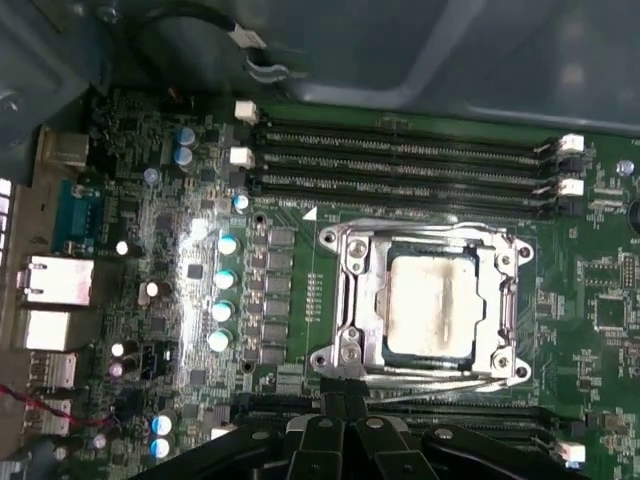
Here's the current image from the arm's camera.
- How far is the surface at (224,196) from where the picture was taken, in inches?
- 7.3 inches
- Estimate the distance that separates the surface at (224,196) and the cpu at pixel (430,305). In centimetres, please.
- 10.7 centimetres
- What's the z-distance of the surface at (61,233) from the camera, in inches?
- 6.6 inches
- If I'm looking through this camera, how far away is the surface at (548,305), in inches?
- 7.5 inches
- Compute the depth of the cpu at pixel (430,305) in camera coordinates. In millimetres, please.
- 179 millimetres
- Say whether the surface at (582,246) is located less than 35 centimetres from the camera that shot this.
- yes
